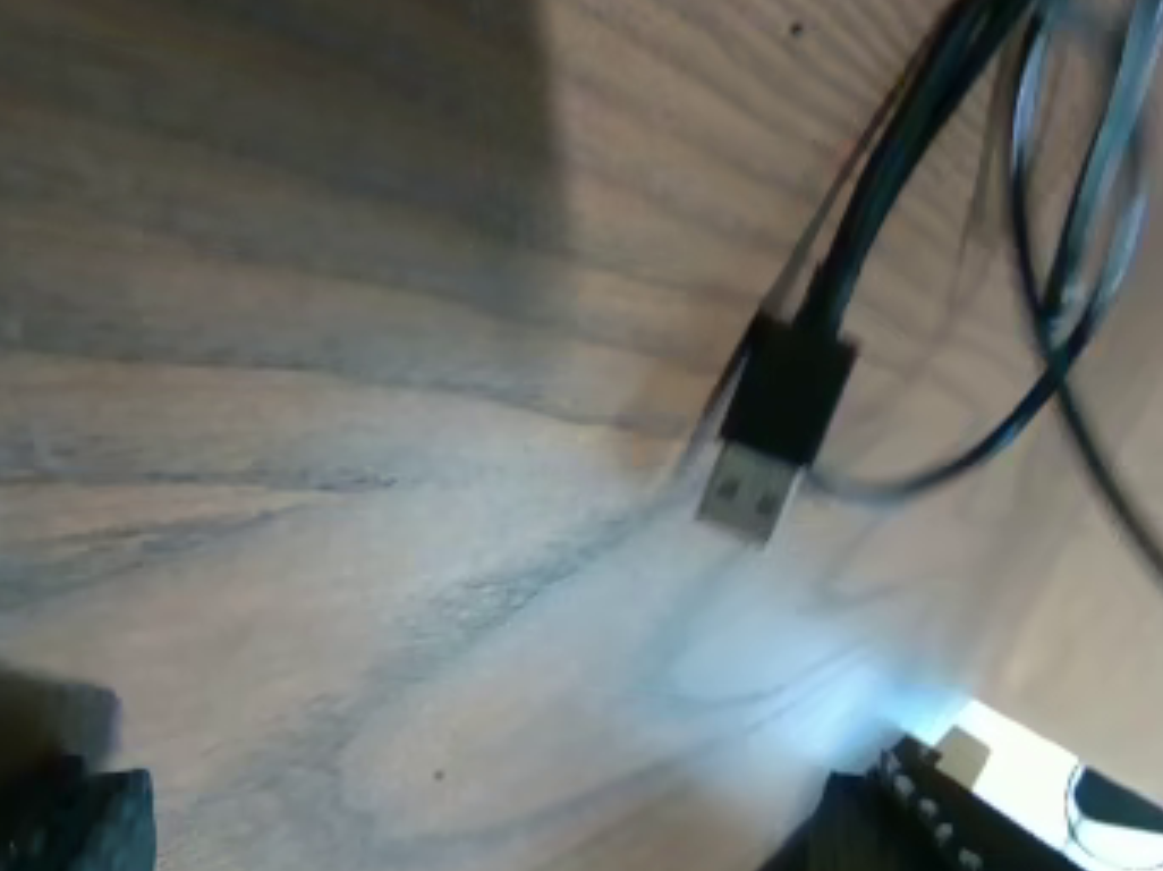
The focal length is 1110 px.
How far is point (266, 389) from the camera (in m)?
0.092
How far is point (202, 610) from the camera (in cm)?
9.9
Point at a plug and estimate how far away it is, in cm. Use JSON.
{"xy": [797, 362], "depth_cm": 17.3}
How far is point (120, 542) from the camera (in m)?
0.087
